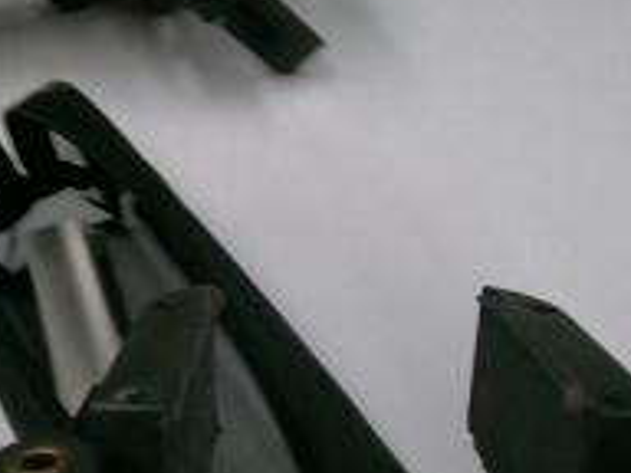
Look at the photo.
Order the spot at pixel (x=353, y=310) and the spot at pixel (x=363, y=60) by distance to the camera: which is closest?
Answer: The spot at pixel (x=353, y=310), it seems.
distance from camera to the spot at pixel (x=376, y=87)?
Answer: Approximately 0.319 m.
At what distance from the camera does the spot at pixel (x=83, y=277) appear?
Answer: Close to 0.229 m.
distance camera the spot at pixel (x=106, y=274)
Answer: The camera is 0.244 m from the spot at pixel (x=106, y=274).
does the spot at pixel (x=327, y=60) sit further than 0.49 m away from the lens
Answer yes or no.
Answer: No
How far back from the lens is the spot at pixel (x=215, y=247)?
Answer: The spot at pixel (x=215, y=247) sits about 0.182 m away.
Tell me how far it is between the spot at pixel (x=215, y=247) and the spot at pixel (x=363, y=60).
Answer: Estimated: 0.178 m.
